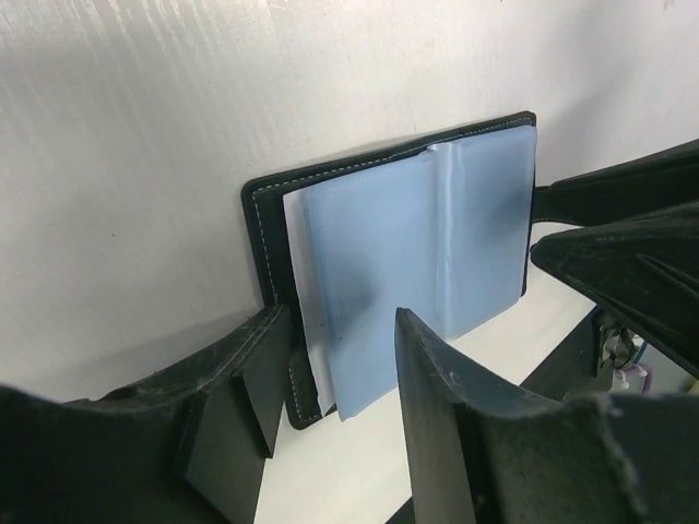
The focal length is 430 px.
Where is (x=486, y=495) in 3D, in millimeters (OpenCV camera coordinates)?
(16, 27, 51)

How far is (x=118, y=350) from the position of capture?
0.409ft

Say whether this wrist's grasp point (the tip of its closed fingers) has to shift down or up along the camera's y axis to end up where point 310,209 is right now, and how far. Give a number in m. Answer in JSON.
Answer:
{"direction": "up", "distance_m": 0.035}

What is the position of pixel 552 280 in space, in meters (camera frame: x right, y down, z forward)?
(0.132, 0.009, 0.285)

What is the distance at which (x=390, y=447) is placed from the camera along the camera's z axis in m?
0.227

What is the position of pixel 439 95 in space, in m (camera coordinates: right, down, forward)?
(0.035, -0.070, 0.173)

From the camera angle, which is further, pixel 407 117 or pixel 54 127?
pixel 407 117

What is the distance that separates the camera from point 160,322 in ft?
0.426

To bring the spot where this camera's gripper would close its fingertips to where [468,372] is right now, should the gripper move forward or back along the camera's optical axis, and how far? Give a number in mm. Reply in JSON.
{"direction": "back", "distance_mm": 63}

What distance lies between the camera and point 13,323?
0.350ft

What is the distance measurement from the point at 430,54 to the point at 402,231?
0.070 m

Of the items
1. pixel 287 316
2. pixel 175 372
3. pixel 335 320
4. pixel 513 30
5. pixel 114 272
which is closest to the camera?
pixel 175 372

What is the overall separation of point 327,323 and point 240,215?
0.168ft

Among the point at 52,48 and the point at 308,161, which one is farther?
the point at 308,161

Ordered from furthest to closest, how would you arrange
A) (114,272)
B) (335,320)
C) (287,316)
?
(335,320)
(287,316)
(114,272)

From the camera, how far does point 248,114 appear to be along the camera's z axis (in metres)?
0.128

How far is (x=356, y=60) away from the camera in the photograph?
0.476 feet

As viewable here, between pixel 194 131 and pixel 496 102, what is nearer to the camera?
pixel 194 131

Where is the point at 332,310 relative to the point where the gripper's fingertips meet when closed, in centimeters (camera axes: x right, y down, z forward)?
(-0.3, 0.0, 0.9)

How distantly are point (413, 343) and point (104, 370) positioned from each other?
0.090 metres

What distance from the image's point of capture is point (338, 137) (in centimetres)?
15.0

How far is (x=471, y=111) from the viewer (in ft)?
0.615

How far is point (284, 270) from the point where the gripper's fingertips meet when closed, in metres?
0.024

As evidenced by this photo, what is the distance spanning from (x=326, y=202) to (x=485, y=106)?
0.324ft

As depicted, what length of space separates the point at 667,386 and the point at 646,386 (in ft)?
0.462

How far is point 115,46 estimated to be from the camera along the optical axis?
10.3 cm

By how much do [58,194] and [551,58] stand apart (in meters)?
0.220
